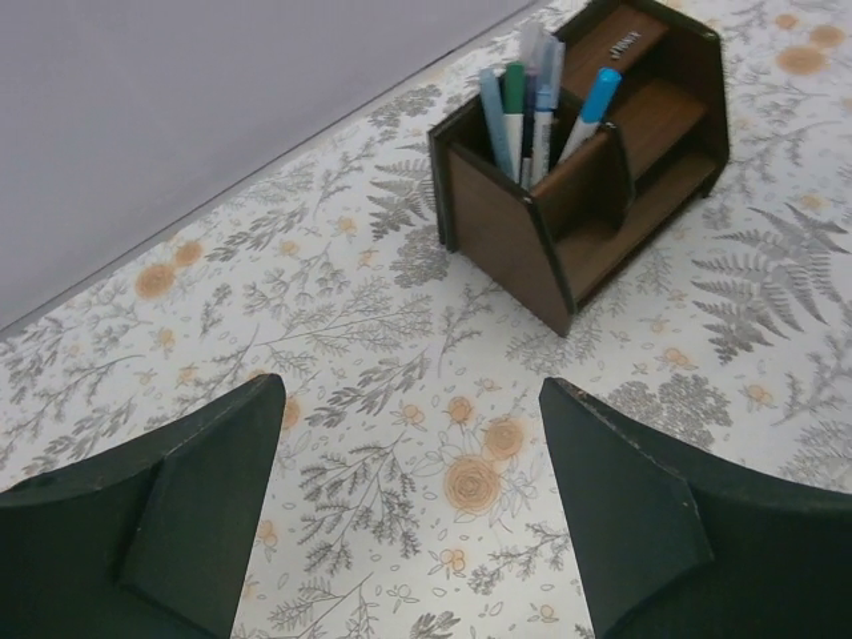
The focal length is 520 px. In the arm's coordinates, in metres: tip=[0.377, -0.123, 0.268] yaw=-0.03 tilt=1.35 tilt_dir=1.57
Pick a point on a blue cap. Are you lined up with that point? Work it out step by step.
Blue cap: at (607, 80)
Spot straight below the gripper: (469, 506)
Gap right in the picture: about 0.100 m
Gap up in the picture: about 0.209 m
Picture right, in the arm's axes = (cos(yaw), sin(yaw)) = (cos(-0.03), sin(-0.03)) = (1.000, -0.030)
Picture up, in the arm's axes = (-sin(yaw), cos(yaw)) = (0.030, 1.000)
Move = gap right * picture right + gap up * picture up = 0.100 * (1.000, -0.030) + 0.209 * (0.030, 1.000) = (0.106, 0.206) m
Goal = tip + move = (0.377, -0.123) + (0.106, 0.206) = (0.483, 0.083) m
Distance to move = sqrt(0.106^2 + 0.206^2) = 0.232 m
Lined up (within 0.02 m)? 0.232 >= 0.02, so no
